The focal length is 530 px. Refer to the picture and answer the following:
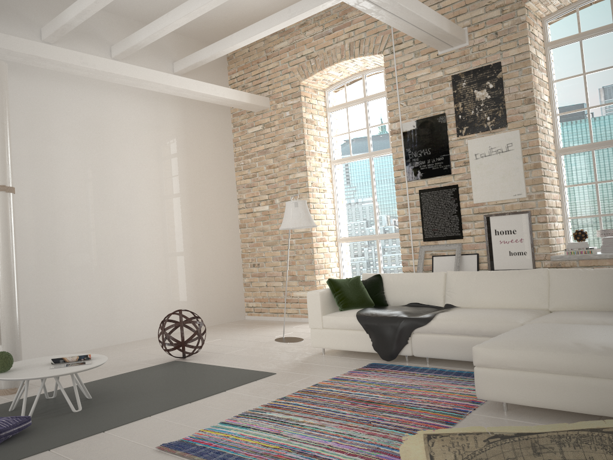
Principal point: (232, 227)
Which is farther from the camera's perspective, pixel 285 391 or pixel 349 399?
pixel 285 391

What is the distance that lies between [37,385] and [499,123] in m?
5.83

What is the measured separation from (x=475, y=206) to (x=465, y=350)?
8.44 ft

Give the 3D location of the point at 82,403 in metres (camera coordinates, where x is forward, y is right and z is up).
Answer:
(4.30, -1.21, -1.42)

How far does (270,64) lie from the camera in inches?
345

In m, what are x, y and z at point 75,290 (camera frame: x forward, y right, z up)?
(7.03, -2.07, -0.84)

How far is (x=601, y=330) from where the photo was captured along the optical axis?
3.43 metres

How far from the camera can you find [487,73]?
6.36 metres

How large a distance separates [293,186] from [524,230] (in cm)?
343

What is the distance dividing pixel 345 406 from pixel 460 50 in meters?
4.93

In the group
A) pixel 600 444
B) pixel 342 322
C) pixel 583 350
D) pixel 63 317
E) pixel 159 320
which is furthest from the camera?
pixel 159 320

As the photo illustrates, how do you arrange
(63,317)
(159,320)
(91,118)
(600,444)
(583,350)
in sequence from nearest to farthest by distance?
(600,444) → (583,350) → (63,317) → (91,118) → (159,320)

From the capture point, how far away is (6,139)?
5032 mm

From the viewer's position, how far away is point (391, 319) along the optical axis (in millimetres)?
4991

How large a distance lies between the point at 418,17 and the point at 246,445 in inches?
187

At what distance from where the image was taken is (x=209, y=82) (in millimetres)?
9122

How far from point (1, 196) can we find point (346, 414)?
3.56 meters

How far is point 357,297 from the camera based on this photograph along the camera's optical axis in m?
5.62

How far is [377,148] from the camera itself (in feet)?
26.9

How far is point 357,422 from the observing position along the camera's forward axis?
11.0ft

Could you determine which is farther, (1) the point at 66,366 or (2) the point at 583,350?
(1) the point at 66,366

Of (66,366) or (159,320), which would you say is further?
(159,320)

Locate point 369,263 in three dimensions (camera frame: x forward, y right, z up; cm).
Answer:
(831, 213, -57)
